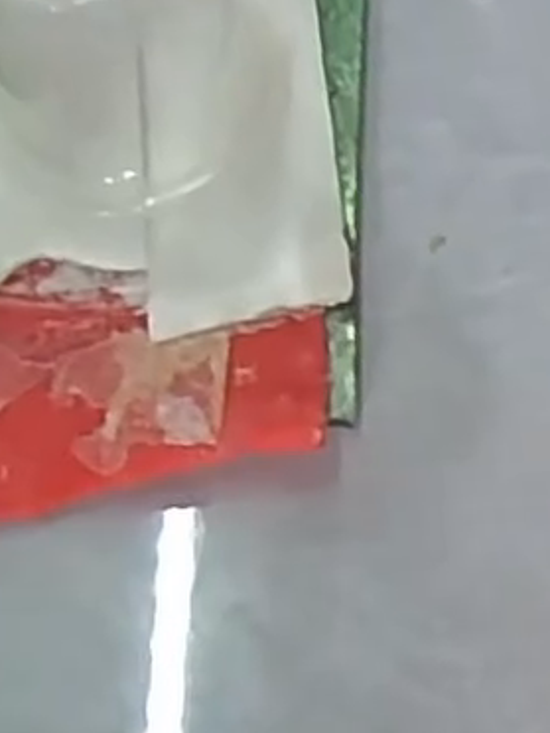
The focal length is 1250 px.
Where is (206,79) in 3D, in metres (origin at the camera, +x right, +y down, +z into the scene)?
(-0.009, -0.036, 0.155)

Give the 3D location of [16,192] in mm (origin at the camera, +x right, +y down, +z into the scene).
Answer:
(-31, -21, 152)

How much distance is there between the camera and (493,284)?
0.151m

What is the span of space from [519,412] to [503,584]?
19mm

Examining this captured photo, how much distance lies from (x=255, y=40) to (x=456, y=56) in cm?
2.7

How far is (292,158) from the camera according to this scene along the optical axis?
15.2 cm

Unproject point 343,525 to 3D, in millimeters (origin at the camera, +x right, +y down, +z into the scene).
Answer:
(8, 17, 143)

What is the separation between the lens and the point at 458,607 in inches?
5.45

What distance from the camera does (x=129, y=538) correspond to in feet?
0.471

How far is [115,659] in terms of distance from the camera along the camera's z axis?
0.139 m

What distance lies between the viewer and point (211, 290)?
147 millimetres

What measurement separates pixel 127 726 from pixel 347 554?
2.9cm

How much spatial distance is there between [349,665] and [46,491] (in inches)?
1.49

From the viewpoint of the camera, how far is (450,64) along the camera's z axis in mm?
162

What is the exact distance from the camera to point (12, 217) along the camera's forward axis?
0.496 feet

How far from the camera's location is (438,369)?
0.147 metres

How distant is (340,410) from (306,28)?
51 millimetres
